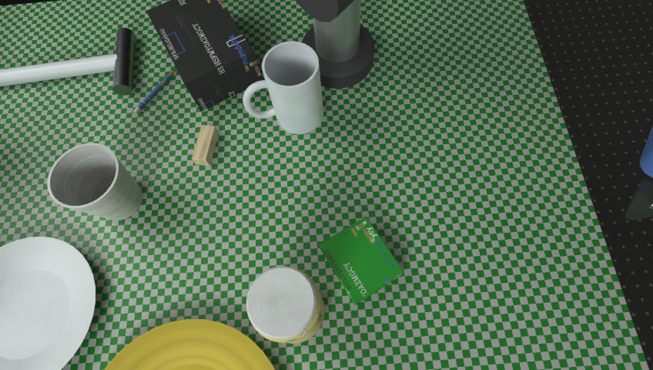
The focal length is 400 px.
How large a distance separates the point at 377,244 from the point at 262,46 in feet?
1.223

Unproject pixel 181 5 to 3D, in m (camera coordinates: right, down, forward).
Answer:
(-0.214, -0.264, 0.593)

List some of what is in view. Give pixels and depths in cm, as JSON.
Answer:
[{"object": "box", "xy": [205, 48], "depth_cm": 56.1}, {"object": "pencil", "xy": [153, 92], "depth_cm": 61.5}, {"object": "hammer", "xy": [83, 66], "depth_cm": 62.0}, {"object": "cup", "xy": [92, 180], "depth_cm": 53.5}]

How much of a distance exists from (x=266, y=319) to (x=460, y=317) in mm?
243

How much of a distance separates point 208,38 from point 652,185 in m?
0.543

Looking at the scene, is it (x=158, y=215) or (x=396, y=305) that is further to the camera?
(x=158, y=215)

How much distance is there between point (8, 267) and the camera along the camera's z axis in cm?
51.9

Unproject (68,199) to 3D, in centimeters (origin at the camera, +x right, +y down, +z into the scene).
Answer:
(-31.5, 1.7, 49.2)

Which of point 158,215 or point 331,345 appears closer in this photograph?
point 331,345

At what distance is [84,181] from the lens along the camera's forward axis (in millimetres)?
525

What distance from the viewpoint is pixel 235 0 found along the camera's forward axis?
2.257 ft

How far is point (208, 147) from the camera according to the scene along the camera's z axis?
0.561 meters

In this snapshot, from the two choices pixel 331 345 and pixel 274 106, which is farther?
pixel 274 106

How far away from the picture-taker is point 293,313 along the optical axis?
1.241 feet

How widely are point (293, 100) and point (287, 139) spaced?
0.290 ft

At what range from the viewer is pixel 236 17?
2.210ft

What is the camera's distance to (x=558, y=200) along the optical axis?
53.0 cm

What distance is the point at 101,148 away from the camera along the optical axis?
49.3cm
